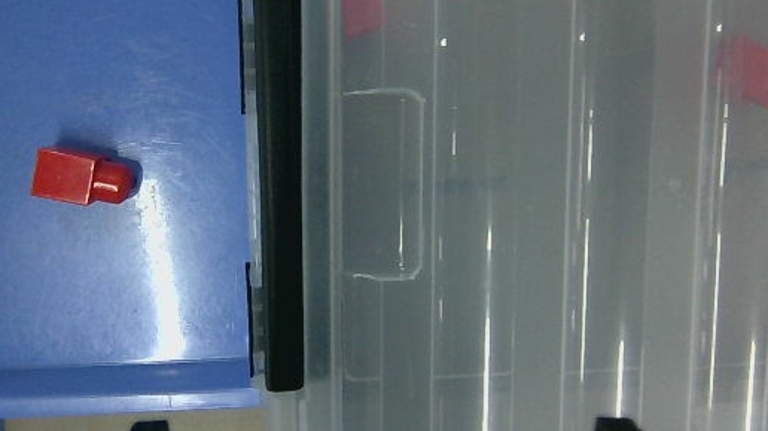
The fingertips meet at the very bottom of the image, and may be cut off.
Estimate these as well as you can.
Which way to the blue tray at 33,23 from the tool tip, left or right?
left
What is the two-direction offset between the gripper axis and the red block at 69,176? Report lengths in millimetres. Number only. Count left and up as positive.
+179, +30
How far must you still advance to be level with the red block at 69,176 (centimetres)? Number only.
28.0
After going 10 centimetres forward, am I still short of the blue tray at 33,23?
yes
